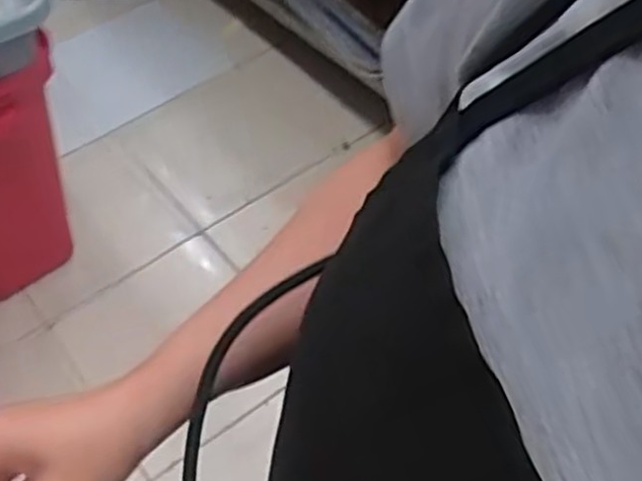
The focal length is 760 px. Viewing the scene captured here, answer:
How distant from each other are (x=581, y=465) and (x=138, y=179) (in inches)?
64.53

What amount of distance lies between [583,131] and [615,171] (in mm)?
15

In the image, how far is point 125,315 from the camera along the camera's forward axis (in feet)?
4.914

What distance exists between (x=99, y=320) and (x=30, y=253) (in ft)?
0.640

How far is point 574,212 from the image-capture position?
0.202 meters

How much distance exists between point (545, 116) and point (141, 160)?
1.631m

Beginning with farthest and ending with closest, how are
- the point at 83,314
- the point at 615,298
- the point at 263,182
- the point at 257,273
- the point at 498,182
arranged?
the point at 263,182
the point at 83,314
the point at 257,273
the point at 498,182
the point at 615,298

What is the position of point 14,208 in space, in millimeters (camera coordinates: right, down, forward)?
(-571, -58, 1332)

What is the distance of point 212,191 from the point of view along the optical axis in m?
1.744

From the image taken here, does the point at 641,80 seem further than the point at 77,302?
No

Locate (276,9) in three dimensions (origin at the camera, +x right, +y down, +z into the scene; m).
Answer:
(-0.109, -0.547, 1.783)

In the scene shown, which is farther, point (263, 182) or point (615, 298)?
point (263, 182)

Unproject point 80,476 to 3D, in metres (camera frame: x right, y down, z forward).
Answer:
(-0.111, 0.109, 0.338)

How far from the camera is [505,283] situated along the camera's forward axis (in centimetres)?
20.4

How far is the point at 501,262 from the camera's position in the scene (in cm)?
20.7

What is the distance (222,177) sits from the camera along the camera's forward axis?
1.776 meters

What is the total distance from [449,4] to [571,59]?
5.00 inches

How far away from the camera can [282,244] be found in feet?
1.405

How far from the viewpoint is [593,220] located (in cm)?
19.8

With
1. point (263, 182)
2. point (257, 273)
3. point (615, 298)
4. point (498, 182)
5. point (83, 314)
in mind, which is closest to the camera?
point (615, 298)

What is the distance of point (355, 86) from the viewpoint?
188.5 cm

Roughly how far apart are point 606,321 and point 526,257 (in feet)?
0.080
